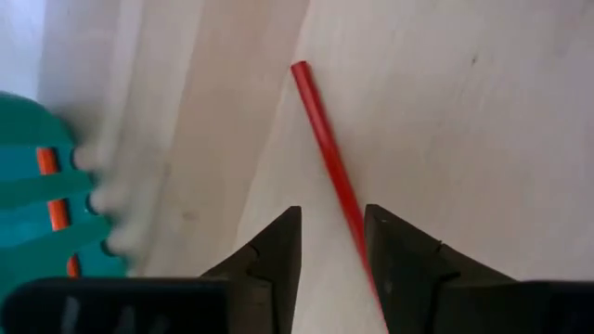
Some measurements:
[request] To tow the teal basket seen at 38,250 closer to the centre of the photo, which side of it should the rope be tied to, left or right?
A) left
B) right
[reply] B
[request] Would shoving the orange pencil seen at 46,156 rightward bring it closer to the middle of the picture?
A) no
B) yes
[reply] B
